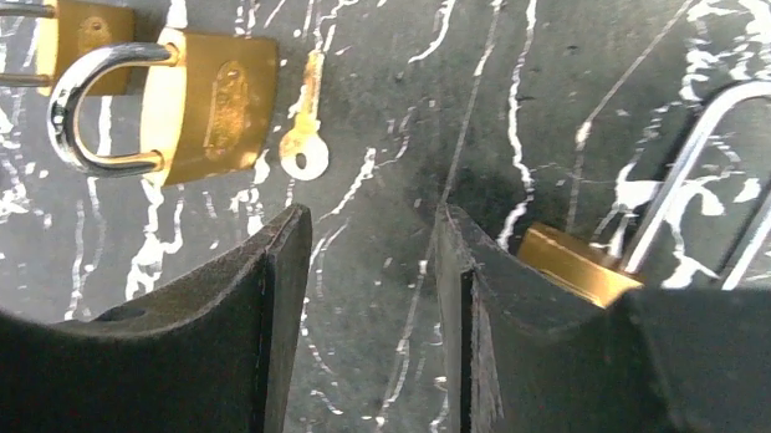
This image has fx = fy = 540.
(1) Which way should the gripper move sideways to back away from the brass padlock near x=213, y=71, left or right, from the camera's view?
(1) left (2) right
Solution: 2
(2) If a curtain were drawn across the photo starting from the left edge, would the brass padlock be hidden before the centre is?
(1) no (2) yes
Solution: 2
